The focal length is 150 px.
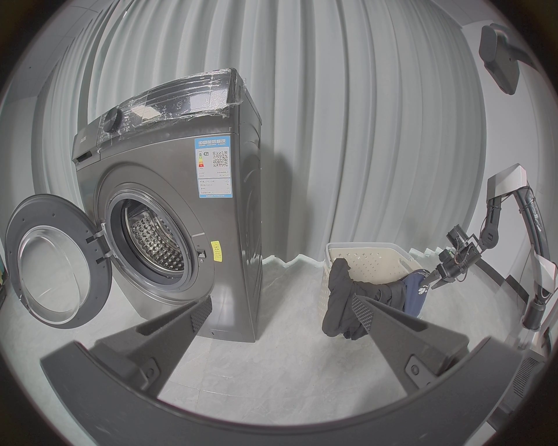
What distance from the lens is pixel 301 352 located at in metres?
0.488

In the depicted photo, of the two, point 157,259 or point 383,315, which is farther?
point 157,259

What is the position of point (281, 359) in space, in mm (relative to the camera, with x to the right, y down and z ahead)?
(11, 530, 463)

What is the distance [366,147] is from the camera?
70.7 cm

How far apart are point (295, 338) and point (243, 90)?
81.7 cm

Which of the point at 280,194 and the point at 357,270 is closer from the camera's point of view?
the point at 357,270

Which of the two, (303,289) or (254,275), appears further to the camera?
(303,289)

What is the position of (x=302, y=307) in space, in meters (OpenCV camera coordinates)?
(0.120, 0.430, 0.699)

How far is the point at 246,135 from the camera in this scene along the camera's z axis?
0.309m

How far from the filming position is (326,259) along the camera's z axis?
0.546 meters

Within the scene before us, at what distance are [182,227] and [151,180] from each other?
0.408ft

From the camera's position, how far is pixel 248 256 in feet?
1.304

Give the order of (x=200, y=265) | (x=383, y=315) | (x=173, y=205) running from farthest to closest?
1. (x=200, y=265)
2. (x=173, y=205)
3. (x=383, y=315)

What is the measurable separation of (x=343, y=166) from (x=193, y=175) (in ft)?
2.604

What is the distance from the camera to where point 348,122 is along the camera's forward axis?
70.3 centimetres

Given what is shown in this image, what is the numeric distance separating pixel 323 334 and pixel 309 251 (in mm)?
561

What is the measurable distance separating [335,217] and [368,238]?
0.304m

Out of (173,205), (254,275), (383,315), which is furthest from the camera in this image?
(254,275)

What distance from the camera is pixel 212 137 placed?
0.226 m

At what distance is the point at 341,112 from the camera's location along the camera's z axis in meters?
0.631

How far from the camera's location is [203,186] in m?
0.261

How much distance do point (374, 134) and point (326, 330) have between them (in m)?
1.041

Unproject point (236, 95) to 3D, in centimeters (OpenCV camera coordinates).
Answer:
(-7.1, -21.7, 20.4)
